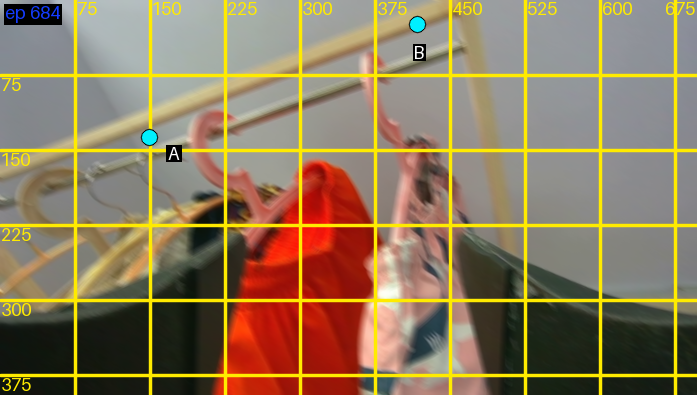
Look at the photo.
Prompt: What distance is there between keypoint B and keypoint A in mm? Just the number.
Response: 837

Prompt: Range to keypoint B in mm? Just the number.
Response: 279

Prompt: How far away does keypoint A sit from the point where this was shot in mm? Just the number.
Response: 893

